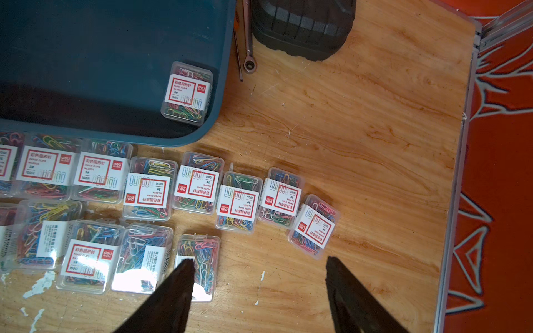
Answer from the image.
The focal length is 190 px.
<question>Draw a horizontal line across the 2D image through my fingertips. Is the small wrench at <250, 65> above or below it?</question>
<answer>above</answer>
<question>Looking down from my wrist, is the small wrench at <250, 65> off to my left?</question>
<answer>yep</answer>
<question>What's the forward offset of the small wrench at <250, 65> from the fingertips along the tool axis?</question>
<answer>252 millimetres</answer>
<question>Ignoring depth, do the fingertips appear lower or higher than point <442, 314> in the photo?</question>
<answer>higher</answer>
